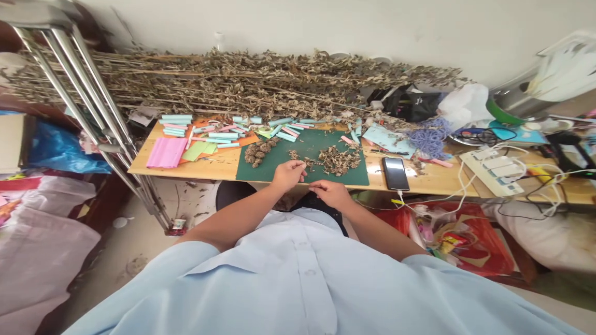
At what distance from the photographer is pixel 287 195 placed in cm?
120.8

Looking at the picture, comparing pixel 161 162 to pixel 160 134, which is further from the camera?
pixel 160 134

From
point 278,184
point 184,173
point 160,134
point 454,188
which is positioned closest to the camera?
point 278,184

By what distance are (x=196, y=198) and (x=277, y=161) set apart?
90.6 centimetres

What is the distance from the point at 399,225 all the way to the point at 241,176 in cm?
80.8

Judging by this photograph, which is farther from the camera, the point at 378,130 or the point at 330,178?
the point at 378,130

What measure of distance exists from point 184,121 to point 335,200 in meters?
0.62

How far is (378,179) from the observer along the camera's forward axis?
60.1 centimetres

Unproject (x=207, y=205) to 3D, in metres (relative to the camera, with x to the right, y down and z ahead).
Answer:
(-0.633, 0.351, 1.084)

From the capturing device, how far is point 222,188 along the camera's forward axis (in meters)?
0.64

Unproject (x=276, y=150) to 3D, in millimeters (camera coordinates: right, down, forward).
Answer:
(-76, -76, 580)

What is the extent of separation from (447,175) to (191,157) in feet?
3.07

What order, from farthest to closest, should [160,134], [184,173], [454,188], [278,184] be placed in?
[454,188]
[160,134]
[184,173]
[278,184]

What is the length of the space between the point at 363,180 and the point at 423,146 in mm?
294

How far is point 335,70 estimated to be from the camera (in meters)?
0.63

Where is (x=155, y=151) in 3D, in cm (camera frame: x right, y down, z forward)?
(-46.2, -6.7, 50.1)

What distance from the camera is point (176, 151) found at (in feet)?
1.64

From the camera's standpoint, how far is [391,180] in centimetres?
59.4

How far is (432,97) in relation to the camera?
0.67 m

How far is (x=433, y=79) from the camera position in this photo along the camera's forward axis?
648 mm

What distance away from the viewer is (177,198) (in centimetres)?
108.2

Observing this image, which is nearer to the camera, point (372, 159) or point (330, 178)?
point (330, 178)

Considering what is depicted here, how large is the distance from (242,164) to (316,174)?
0.25 meters
